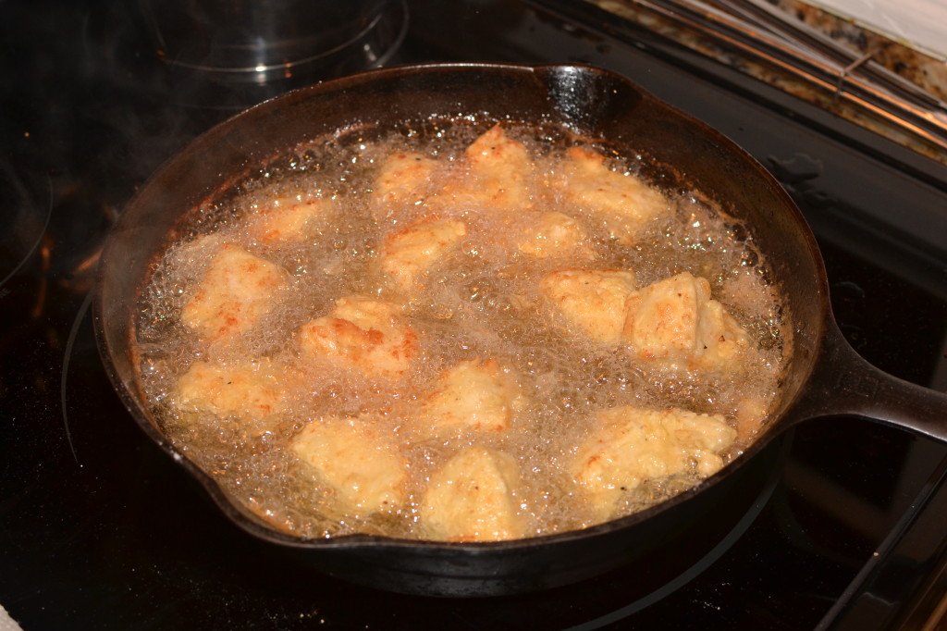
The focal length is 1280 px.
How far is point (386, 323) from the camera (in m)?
0.506
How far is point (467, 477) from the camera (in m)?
0.452
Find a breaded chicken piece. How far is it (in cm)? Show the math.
Position in the image: (645, 450)
Endpoints: (570, 471), (731, 427)
Apparent span = √((731 − 570)² + (471 − 427)²) = 167 px
Real span ≈ 6.0 cm
Distance = focal length × real span / apparent span = 1280 × 6.0 / 167 = 46.0 cm
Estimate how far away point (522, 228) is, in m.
0.551
